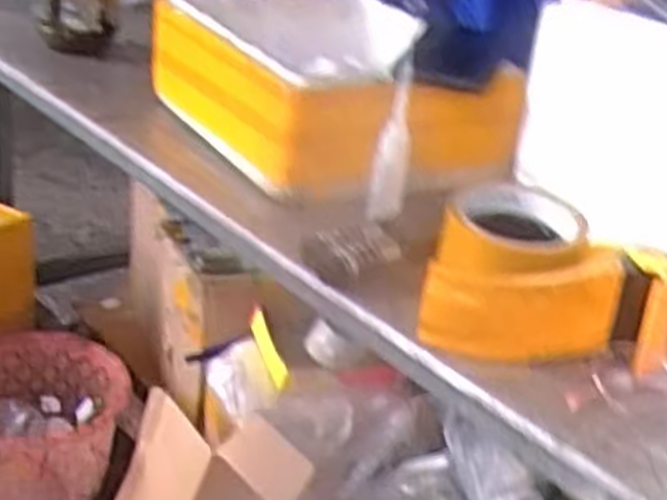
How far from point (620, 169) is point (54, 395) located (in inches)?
41.59

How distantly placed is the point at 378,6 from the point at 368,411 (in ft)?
1.99

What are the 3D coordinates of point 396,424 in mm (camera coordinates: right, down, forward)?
(85, 234, 1355)

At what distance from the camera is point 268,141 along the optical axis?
79.1cm

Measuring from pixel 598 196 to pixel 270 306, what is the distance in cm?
67.5

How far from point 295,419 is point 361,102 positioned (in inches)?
27.23

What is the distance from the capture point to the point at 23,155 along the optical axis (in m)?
2.60

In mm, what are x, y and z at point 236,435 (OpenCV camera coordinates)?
(-122, 232, 1258)

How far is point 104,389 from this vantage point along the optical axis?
1.50 metres

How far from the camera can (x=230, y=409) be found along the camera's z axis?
1341mm

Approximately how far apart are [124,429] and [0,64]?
625 millimetres

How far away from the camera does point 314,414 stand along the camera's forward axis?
1.36 meters

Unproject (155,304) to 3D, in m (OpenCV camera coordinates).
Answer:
(-0.280, 0.086, 1.584)

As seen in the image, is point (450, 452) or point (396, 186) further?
point (450, 452)

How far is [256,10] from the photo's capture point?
0.96 m

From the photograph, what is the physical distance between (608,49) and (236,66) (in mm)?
288

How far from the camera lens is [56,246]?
8.041 feet

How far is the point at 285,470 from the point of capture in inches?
47.76

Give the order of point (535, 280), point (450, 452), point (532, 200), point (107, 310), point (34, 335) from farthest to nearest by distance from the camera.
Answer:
point (107, 310), point (34, 335), point (450, 452), point (532, 200), point (535, 280)

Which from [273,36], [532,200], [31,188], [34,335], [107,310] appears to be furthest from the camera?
[31,188]

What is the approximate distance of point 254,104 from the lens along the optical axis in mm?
787

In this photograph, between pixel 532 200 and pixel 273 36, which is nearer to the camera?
pixel 532 200

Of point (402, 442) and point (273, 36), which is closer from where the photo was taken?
point (273, 36)
